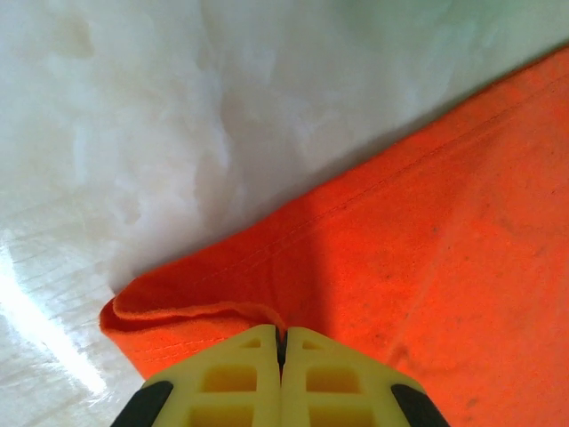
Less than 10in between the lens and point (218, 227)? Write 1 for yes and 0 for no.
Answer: 1
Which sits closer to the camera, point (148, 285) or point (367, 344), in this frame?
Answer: point (148, 285)
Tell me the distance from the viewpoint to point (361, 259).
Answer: 6.5in
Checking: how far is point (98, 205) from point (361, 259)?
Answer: 4.4in
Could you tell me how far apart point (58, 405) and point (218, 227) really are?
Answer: 3.9in
